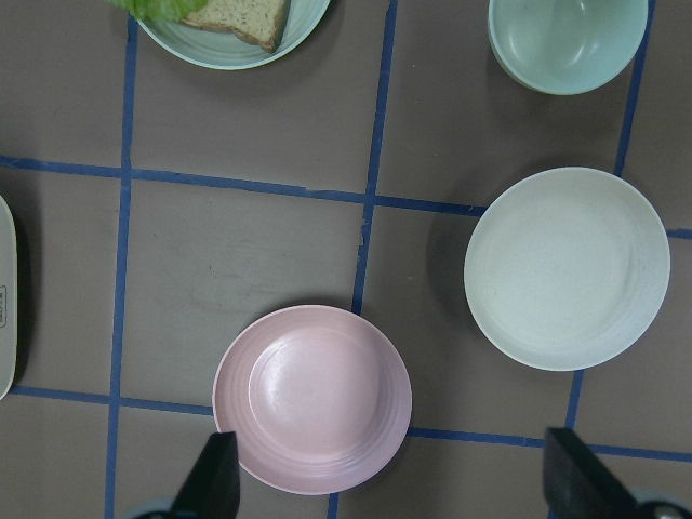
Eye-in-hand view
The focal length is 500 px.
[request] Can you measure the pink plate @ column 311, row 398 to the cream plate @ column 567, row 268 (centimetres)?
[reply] Estimated: 29.6 centimetres.
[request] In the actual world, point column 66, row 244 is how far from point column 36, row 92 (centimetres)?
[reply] Best guess: 15.0 centimetres.
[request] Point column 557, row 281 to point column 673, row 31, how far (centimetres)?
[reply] It's about 26.5 centimetres.
